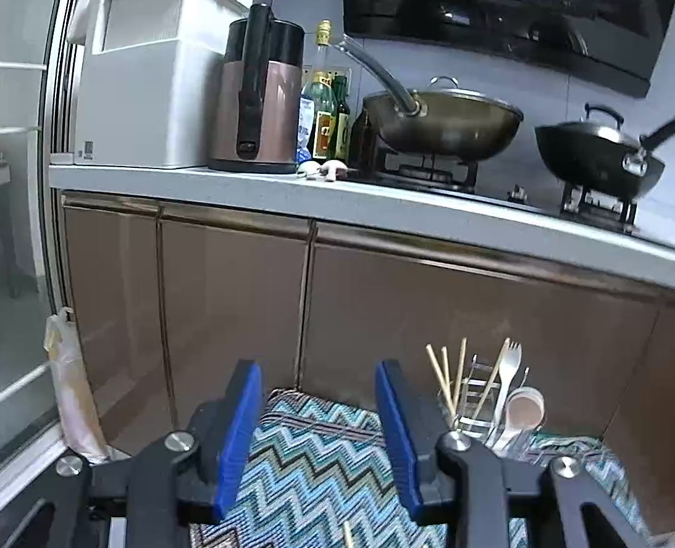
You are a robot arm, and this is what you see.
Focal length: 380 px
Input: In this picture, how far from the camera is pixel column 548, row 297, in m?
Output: Relative to the camera, pixel column 548, row 297 sits at a depth of 0.470 metres.
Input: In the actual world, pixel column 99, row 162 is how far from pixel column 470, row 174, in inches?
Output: The direct distance between pixel column 99, row 162 and pixel column 470, row 174 works out to 28.5 inches.
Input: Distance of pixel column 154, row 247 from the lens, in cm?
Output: From the lens, pixel column 154, row 247 is about 57.5 centimetres away.
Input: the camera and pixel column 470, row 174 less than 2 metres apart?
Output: yes
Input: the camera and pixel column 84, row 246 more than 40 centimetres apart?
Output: yes
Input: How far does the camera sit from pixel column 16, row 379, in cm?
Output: Seen from the camera, pixel column 16, row 379 lies at a depth of 73.0 centimetres.
